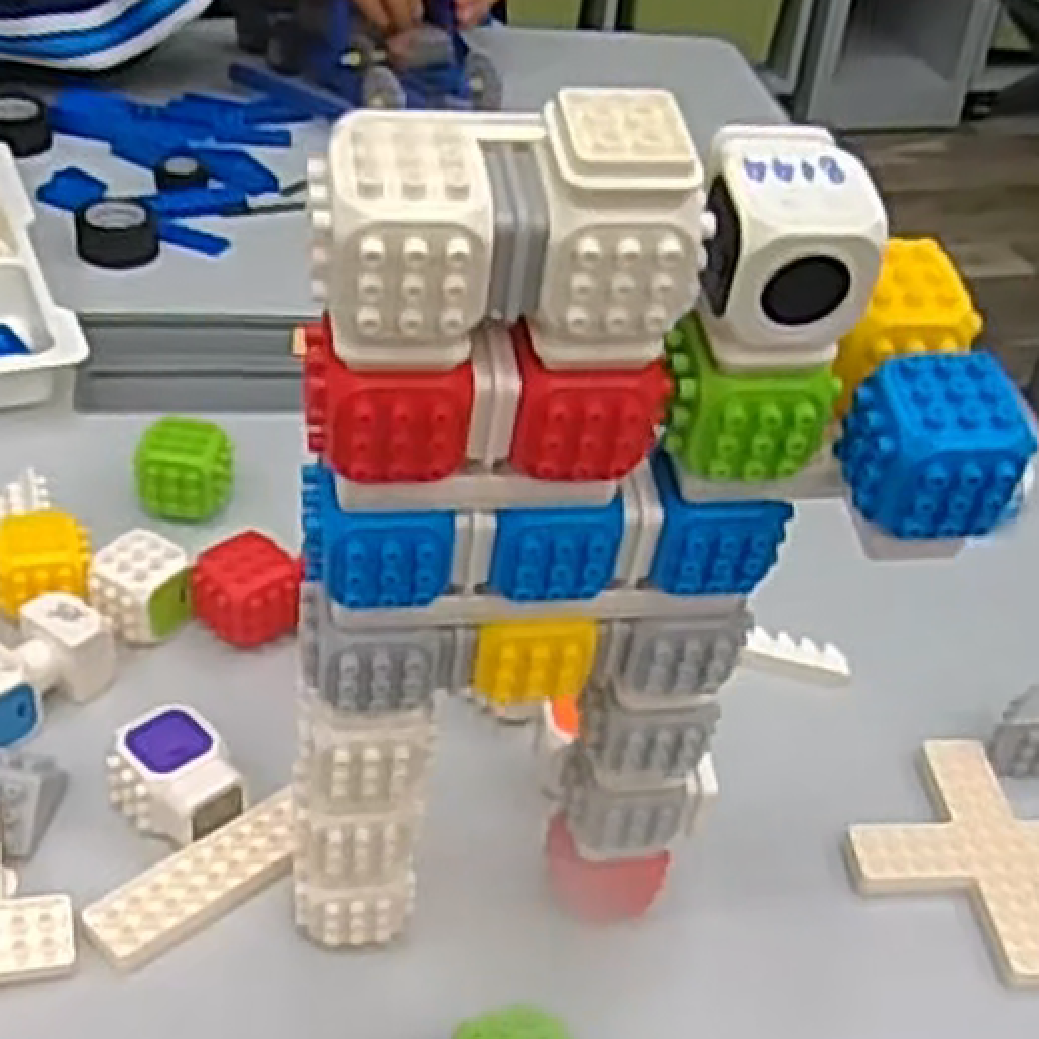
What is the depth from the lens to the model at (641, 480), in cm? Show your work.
Edges: (630, 91), (630, 918)
Real size across the line of sight ≈ 20.9 cm
Size in the image = 918 - 91 = 827 px
Focal length ≈ 1490 px
Depth = focal length · real size / size in the image = 1490 · 20.9 / 827 = 37.7 cm
